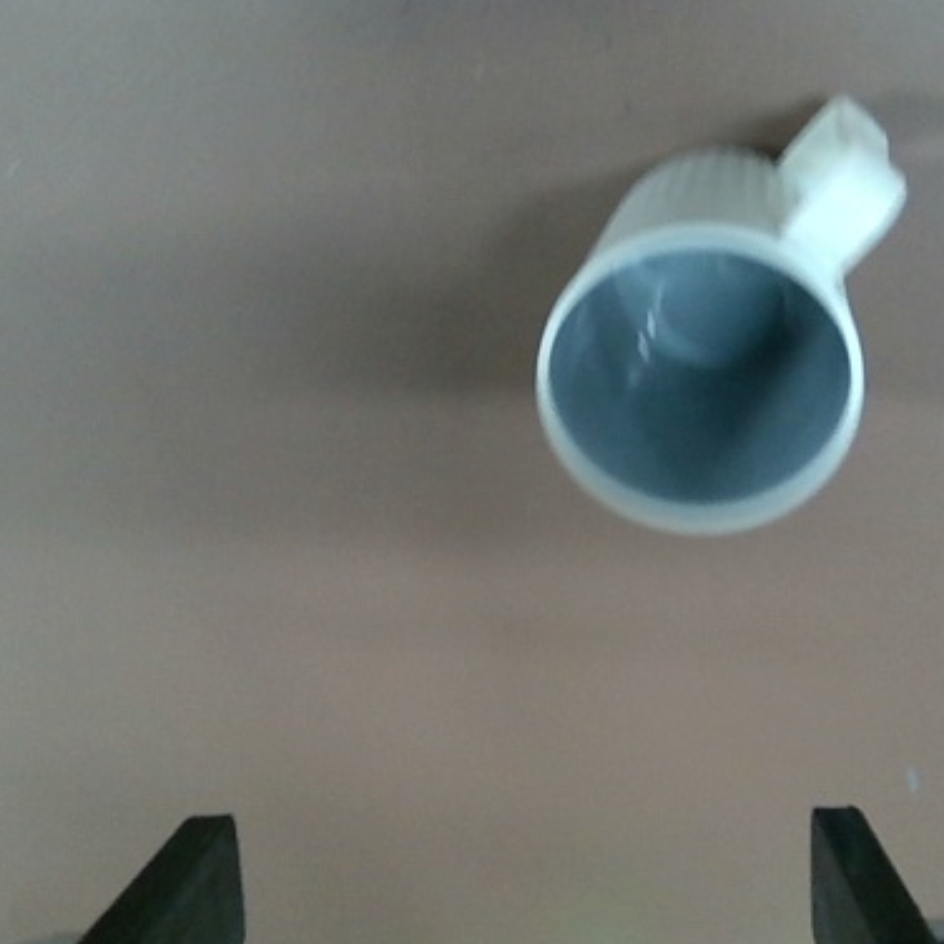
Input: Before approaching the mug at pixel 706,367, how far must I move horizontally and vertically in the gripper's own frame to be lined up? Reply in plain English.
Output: To line the gripper up with the mug at pixel 706,367 in its own frame, it should move 0.052 m to the right and 0.075 m up.
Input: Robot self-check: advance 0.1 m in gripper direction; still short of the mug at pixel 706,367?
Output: yes
